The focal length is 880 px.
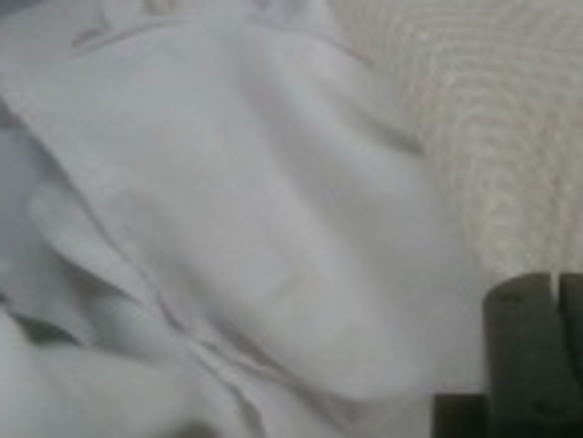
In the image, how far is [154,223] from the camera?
217 millimetres

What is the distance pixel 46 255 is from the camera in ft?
0.903

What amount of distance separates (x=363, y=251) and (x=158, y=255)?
0.051 metres

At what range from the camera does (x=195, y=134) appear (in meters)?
0.221

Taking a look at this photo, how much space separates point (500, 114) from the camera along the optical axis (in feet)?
0.556

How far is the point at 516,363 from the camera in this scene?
88mm

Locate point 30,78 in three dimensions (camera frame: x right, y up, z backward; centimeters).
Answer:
(-6.3, 3.5, -23.9)

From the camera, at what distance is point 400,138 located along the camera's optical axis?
19.4 cm

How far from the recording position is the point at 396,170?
0.191 metres

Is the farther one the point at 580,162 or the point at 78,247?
the point at 78,247

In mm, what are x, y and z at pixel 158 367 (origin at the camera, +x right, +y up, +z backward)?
(-29, -34, -205)

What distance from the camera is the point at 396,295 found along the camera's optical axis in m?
0.184

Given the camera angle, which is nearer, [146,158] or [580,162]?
[580,162]

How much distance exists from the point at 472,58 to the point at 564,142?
0.027 meters

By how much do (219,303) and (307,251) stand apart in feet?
0.079

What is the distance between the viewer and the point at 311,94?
0.207m

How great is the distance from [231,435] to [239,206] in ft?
0.172

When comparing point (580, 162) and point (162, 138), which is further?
point (162, 138)

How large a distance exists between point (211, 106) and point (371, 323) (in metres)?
0.071

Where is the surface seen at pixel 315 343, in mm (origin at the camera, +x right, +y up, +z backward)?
(6, -27, -189)

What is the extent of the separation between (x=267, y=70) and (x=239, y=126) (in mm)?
15
